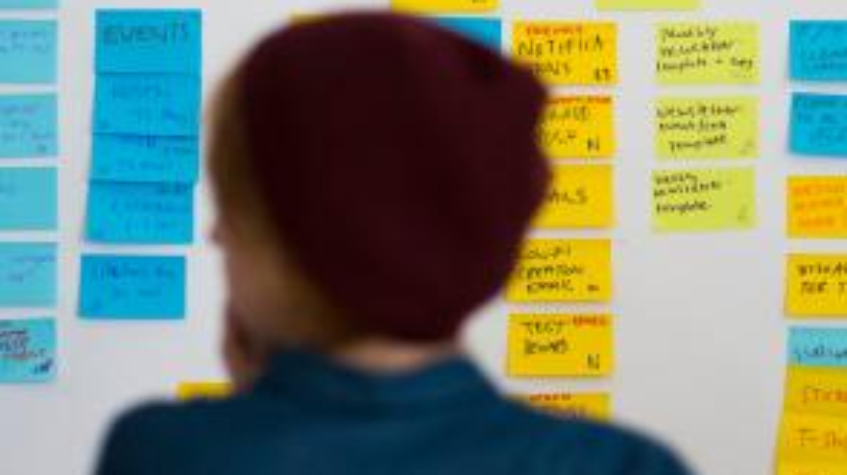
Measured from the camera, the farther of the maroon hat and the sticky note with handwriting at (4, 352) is the sticky note with handwriting.
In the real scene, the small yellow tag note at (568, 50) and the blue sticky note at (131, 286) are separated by 0.61 meters, point to point.
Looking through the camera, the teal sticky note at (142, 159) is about 1.71 meters away.
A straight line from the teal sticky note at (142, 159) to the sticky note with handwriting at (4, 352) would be 0.29 meters long.
